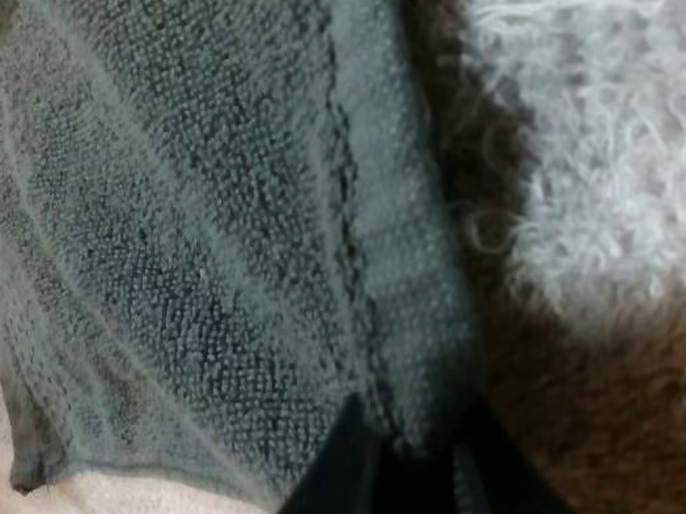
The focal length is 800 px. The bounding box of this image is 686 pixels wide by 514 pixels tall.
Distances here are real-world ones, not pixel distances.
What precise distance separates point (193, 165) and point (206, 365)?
0.045 m

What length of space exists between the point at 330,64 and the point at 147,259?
0.086m

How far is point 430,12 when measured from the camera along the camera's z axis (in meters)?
0.100

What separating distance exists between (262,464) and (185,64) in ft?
0.264

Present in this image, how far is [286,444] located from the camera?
6.12 inches

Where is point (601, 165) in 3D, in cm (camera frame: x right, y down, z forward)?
(2.8, -1.0, 8.6)

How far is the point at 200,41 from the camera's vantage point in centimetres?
14.0

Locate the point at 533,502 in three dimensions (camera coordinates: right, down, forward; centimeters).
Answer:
(1.9, 2.4, 7.8)

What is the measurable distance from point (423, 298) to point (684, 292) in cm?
3.3

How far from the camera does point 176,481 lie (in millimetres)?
209

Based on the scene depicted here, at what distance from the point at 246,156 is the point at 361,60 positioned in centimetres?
3.6

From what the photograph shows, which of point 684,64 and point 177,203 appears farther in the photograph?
point 177,203

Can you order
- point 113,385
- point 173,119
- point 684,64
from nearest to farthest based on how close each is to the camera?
1. point 684,64
2. point 173,119
3. point 113,385

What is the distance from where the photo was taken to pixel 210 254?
0.159m

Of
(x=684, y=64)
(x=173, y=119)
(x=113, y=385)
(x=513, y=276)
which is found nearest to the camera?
(x=684, y=64)

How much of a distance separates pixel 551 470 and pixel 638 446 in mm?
14

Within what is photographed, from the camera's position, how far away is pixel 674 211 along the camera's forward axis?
0.081m

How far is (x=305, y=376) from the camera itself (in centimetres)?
14.3

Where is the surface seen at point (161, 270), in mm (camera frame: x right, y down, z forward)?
(-40, 3, 180)

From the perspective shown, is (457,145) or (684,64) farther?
(457,145)

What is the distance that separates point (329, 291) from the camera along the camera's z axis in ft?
0.415

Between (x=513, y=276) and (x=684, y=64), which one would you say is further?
(x=513, y=276)

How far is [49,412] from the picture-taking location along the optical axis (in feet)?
0.919
